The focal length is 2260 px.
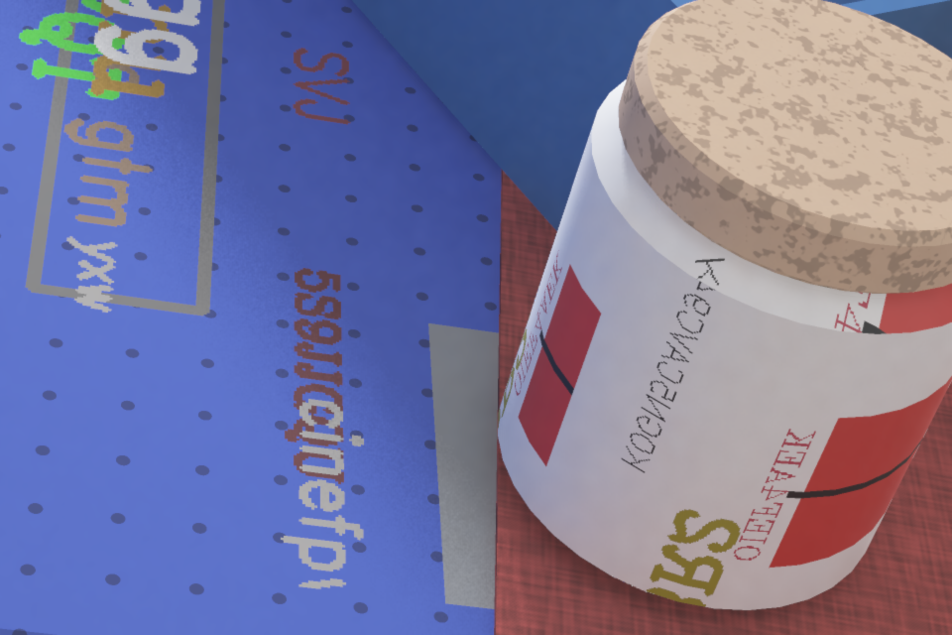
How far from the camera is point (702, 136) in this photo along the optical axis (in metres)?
0.41

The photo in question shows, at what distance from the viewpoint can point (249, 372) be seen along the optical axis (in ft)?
1.60

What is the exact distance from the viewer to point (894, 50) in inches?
17.63

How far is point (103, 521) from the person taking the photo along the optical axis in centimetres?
44.6

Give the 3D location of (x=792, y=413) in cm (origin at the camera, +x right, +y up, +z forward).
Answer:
(5.9, -1.8, 42.2)

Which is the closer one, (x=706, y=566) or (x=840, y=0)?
(x=706, y=566)

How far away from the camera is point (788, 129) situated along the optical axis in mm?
417

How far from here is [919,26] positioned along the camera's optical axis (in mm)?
525

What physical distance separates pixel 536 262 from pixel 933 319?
14.1cm

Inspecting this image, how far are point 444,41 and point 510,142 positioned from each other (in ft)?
0.11

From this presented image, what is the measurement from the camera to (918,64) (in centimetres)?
44.6

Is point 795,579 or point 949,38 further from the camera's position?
point 949,38

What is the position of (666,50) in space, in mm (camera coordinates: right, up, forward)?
(36, 51, 428)

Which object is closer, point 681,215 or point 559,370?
point 681,215

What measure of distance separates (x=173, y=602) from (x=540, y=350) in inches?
3.47

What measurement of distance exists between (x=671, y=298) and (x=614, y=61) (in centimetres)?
11.5

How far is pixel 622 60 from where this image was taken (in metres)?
0.51
